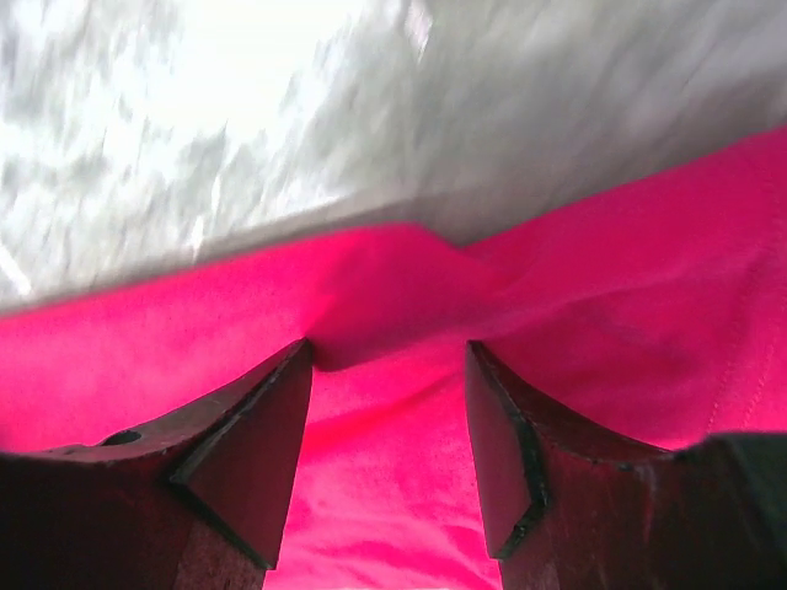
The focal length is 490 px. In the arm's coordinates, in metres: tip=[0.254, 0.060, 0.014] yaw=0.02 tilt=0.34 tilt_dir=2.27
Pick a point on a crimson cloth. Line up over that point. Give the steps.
Crimson cloth: at (635, 301)
Spot straight below the gripper: (386, 352)
Offset right in the image: about 0.066 m
Offset up in the image: about 0.029 m
Image right, in the arm's axes = (cos(yaw), sin(yaw)) = (cos(0.02), sin(0.02)) = (1.000, 0.020)
Image up, in the arm's axes = (-sin(yaw), cos(yaw)) = (-0.020, 1.000)
Move = offset right * image right + offset up * image up = 0.066 * (1.000, 0.020) + 0.029 * (-0.020, 1.000) = (0.065, 0.030) m
Goal = tip + move = (0.254, 0.060) + (0.065, 0.030) = (0.319, 0.090) m
Distance to move = sqrt(0.065^2 + 0.030^2) = 0.072 m
Lined up before the move (within 0.02 m)? 0.072 >= 0.02, so no
